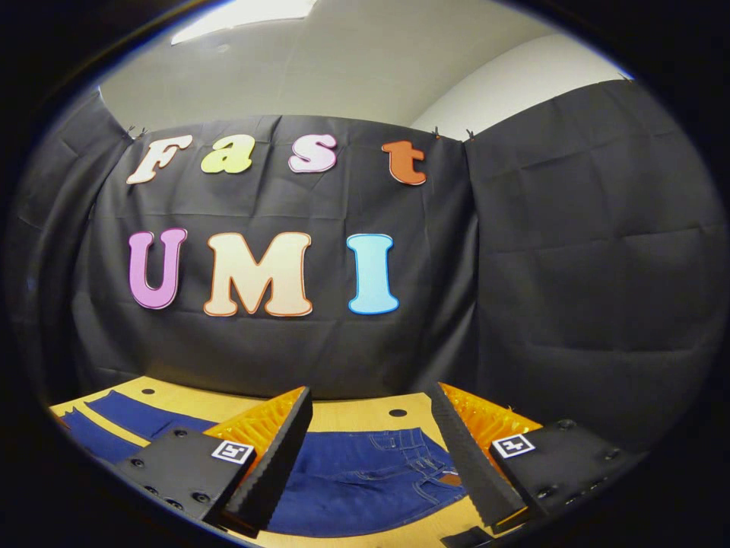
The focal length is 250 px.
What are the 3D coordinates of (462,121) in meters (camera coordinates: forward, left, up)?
(1.102, -0.579, 1.054)

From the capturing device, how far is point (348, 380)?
0.68 metres

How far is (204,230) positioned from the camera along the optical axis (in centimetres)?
61.1

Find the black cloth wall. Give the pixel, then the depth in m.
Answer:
(569,266), 0.539 m

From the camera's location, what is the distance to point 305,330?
2.156ft

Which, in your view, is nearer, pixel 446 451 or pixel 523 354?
pixel 446 451

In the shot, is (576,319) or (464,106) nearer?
(576,319)

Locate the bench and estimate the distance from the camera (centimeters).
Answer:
(347,415), 57.5 centimeters

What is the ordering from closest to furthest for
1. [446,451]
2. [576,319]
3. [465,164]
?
[446,451], [576,319], [465,164]

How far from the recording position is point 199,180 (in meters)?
0.61

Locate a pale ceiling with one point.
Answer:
[355, 62]

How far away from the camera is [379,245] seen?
74.3 centimetres

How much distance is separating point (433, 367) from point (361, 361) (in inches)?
10.65

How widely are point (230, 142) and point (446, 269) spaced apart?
3.058 feet

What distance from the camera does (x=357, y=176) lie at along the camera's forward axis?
76.3 centimetres

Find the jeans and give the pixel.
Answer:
(363, 479)

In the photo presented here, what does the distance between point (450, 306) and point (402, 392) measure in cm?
37.5

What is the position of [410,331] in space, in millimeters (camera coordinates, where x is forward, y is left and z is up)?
(732, -142, -204)

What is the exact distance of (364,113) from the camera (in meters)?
1.69

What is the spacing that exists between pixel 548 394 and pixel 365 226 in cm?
90.2

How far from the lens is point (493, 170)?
0.79m
